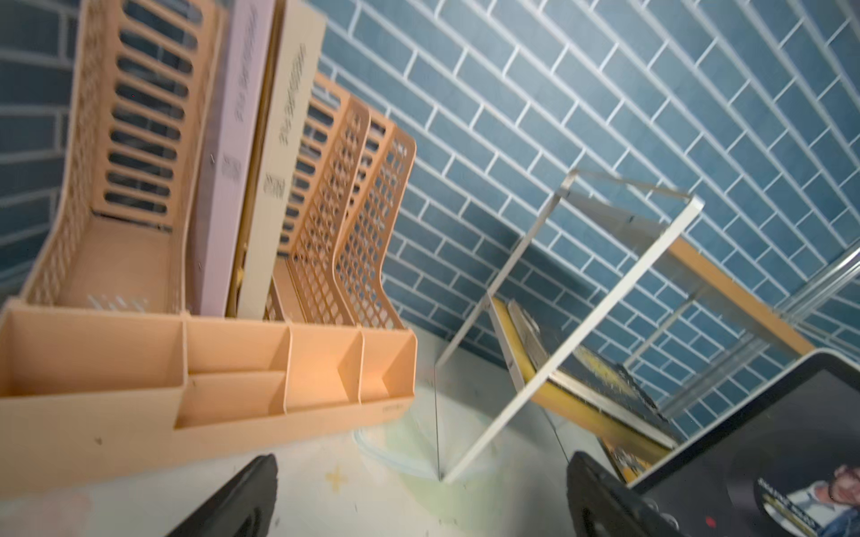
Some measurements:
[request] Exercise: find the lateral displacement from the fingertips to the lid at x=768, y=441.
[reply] 281 mm right, approximately.
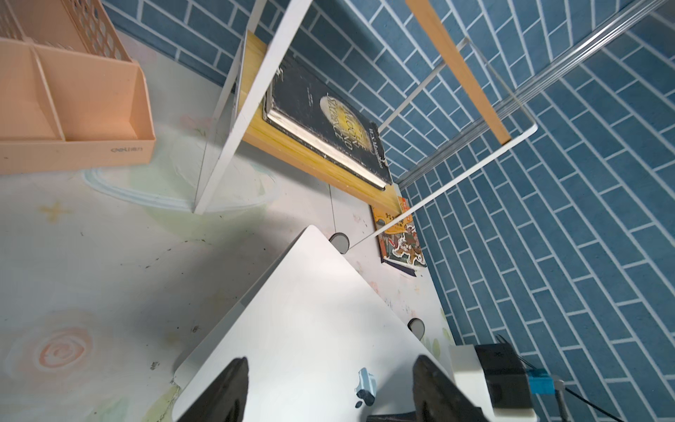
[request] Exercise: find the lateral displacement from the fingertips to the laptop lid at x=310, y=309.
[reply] 21 mm left, approximately.
